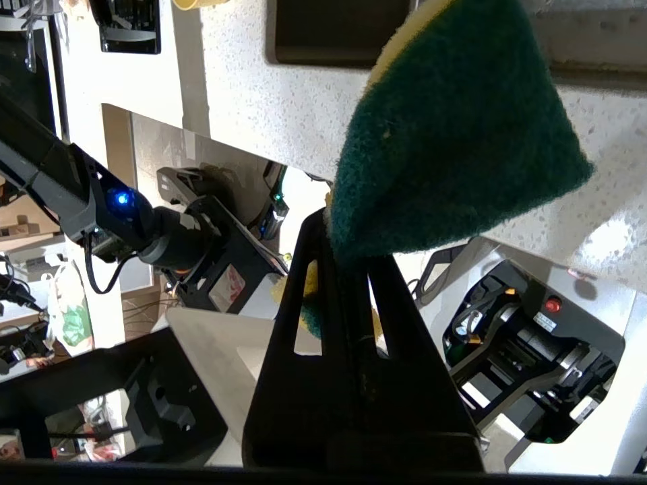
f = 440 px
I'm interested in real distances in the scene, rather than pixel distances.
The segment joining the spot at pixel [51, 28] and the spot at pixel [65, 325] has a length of 39.5 inches.
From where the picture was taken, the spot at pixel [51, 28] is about 43.2 inches away.
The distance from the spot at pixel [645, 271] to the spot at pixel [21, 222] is 145.1 inches.
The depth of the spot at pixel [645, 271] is 9.3 inches.
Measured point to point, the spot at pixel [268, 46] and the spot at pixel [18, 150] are 11.0 inches apart.
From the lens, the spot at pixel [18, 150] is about 16.3 inches away.
